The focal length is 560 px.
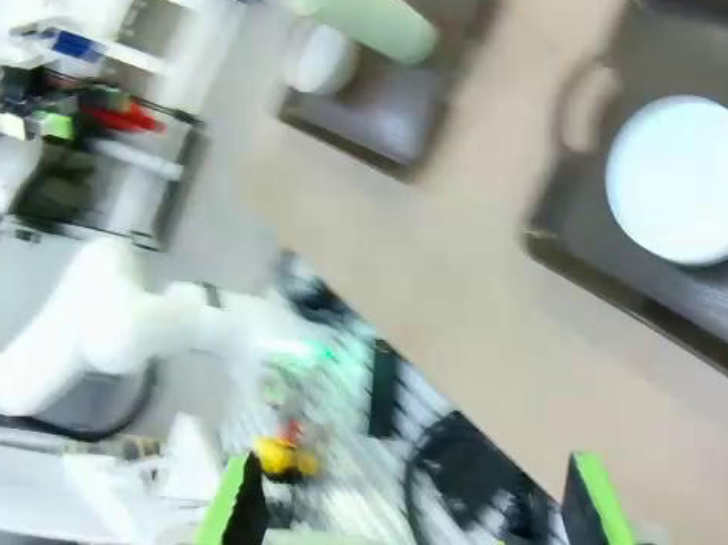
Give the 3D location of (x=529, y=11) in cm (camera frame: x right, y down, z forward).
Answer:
(17.3, -28.5, 53.9)

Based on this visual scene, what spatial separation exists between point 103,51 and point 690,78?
13.511ft

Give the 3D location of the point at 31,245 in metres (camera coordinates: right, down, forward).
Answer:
(-2.594, -0.249, 3.813)

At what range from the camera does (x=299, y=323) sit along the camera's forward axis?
3.114 ft

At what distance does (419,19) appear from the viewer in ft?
2.057

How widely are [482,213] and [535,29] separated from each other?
207 mm

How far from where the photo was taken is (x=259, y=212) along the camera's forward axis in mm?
915

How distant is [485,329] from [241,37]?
3.801m

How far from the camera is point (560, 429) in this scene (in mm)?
420

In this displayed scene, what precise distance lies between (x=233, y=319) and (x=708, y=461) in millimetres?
728

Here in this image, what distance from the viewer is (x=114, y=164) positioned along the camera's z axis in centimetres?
390.1

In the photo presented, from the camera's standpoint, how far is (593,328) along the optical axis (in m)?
0.417

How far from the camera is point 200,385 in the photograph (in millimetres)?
3014

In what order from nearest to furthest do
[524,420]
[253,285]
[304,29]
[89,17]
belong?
1. [524,420]
2. [304,29]
3. [253,285]
4. [89,17]

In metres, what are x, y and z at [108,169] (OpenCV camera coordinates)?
(-1.942, -0.802, 3.883)

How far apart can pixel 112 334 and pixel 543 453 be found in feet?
1.921

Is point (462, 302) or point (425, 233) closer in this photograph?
point (462, 302)

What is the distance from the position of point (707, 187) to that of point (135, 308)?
2.331 feet

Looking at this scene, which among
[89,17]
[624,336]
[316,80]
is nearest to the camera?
[624,336]

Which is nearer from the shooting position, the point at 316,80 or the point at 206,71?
the point at 316,80

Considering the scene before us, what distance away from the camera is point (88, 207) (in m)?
3.857

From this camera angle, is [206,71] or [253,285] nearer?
[253,285]

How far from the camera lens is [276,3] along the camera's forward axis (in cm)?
336.4
